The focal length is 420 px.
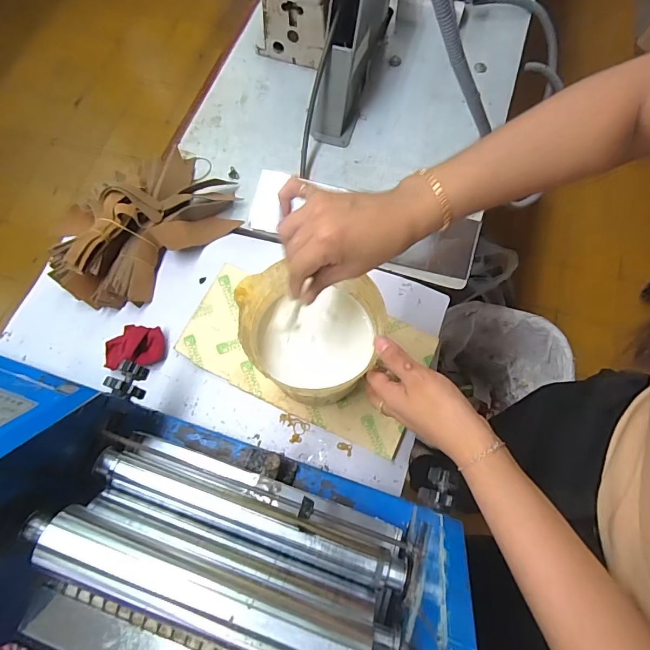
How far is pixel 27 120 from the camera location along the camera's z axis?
1.65 metres

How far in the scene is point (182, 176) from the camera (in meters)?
0.64

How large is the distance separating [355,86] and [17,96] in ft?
5.24

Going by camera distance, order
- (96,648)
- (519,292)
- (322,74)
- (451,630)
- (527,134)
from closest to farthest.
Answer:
1. (451,630)
2. (527,134)
3. (96,648)
4. (322,74)
5. (519,292)

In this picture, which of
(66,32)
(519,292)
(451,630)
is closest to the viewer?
(451,630)

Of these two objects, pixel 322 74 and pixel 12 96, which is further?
pixel 12 96

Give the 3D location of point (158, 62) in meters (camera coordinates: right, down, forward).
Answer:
(-0.769, -1.214, 1.929)

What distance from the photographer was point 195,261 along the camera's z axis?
59.9 cm

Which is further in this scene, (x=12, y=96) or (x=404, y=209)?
(x=12, y=96)

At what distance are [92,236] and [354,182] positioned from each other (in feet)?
1.25

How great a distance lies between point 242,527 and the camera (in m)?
0.39

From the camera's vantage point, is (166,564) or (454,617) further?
(166,564)

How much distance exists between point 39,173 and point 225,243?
1553 millimetres

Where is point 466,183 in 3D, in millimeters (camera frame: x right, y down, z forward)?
(111, -111, 327)

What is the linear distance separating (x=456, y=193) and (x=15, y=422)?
412 millimetres

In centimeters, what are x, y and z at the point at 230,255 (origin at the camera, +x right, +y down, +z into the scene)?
(-13.9, -10.3, 61.1)

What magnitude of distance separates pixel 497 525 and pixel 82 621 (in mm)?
373

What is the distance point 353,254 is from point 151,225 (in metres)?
0.36

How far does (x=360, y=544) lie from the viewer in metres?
0.39

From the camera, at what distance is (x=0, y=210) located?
5.234 feet

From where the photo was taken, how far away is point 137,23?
6.195ft

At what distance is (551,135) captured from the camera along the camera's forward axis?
32.1cm

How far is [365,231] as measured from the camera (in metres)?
0.32
